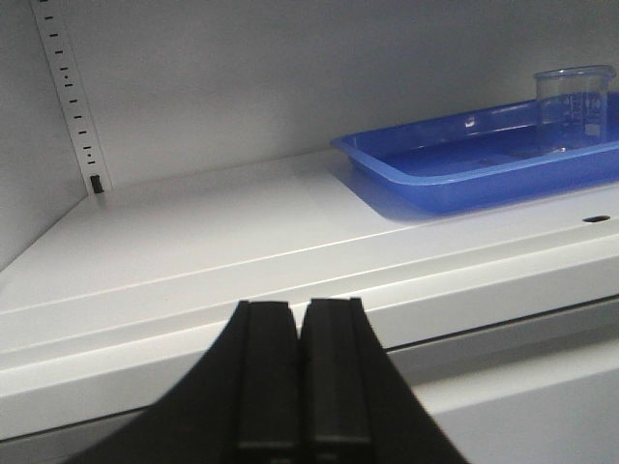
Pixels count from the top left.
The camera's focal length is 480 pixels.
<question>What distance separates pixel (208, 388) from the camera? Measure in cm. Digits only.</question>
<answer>7.9</answer>
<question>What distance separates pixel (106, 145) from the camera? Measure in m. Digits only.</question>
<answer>0.621</answer>
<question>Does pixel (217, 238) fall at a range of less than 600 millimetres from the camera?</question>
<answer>Yep</answer>
